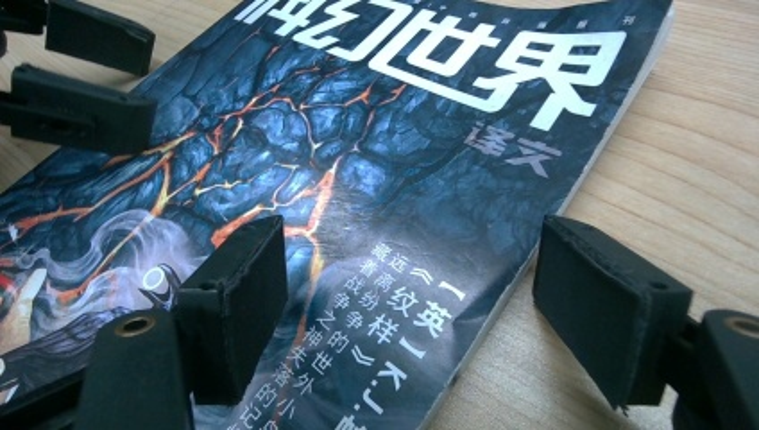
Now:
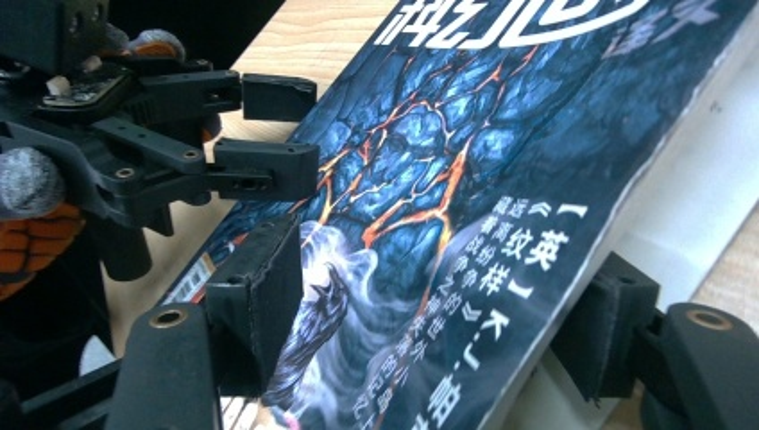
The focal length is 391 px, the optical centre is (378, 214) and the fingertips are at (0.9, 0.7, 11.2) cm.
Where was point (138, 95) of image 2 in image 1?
out of view
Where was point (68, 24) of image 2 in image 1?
out of view
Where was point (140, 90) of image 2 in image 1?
out of view
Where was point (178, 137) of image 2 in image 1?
out of view
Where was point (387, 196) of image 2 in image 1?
[242, 197]
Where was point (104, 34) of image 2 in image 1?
out of view
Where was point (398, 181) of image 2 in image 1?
[255, 183]
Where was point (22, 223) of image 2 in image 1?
out of view
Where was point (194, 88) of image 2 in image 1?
out of view
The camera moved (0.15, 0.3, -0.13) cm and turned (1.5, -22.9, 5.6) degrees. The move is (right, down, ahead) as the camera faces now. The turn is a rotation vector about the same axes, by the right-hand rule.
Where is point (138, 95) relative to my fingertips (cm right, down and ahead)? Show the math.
In image 1: out of view, so can't triangulate
Depth ~ 18.3 cm
Right of the camera ~ -11.4 cm
Down from the camera ~ -5.6 cm
From the fingertips = (right, down, depth) - fingertips = (-11.4, -5.6, 18.3) - (0.9, 0.7, 11.2) = (-12.3, -6.3, 7.1) cm
Between the fingers? no
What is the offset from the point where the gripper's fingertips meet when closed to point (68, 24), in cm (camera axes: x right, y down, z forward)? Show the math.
In image 1: out of view, so can't triangulate
Depth ~ 14.2 cm
Right of the camera ~ -11.4 cm
Down from the camera ~ -7.0 cm
From the fingertips = (right, down, depth) - fingertips = (-11.4, -7.0, 14.2) - (0.9, 0.7, 11.2) = (-12.3, -7.7, 3.0) cm
Between the fingers? no
